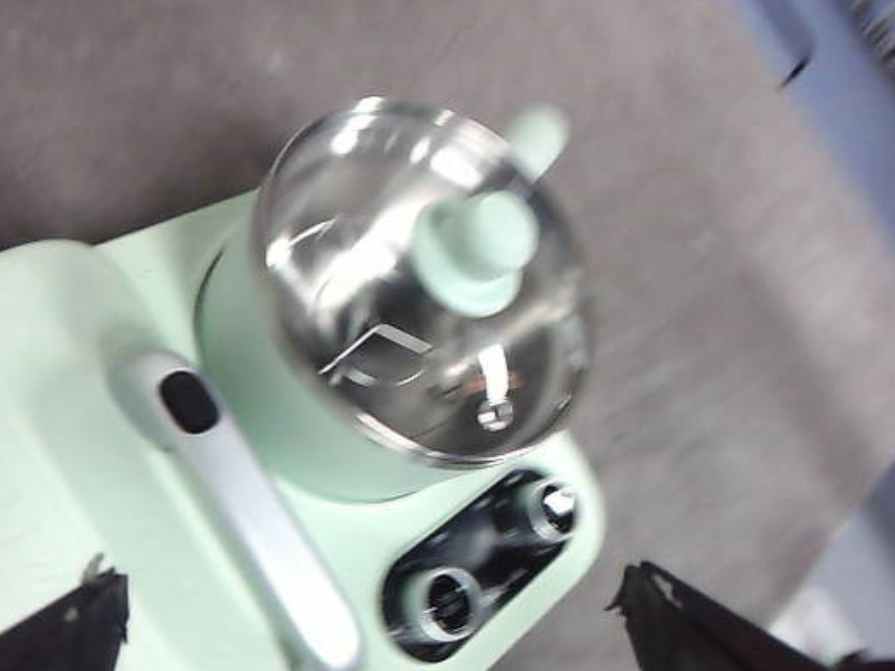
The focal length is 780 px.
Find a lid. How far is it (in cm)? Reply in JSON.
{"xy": [418, 263], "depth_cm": 29.0}
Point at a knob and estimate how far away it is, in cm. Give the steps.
Location: (444, 599)
Opposite edges: (402, 604), (483, 604)
Span in pixels = 483 - 402 = 81 px
Real span ~ 3.8 cm
Distance = focal length * real span / span in pixels = 780 * 3.8 / 81 = 36.6 cm
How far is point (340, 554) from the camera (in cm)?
35.5
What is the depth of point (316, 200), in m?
0.320
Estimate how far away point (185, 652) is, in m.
0.282
